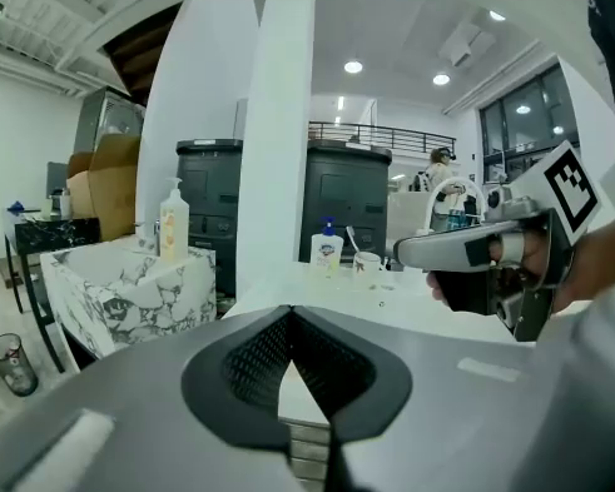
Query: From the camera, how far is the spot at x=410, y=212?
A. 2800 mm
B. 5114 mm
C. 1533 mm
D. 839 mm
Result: C. 1533 mm
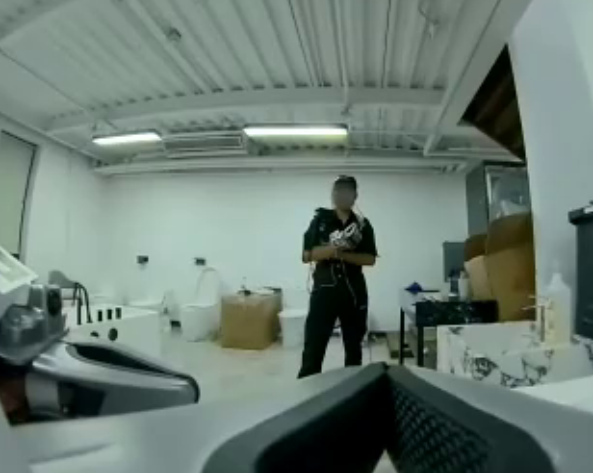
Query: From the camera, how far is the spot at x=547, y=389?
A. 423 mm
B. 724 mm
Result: A. 423 mm
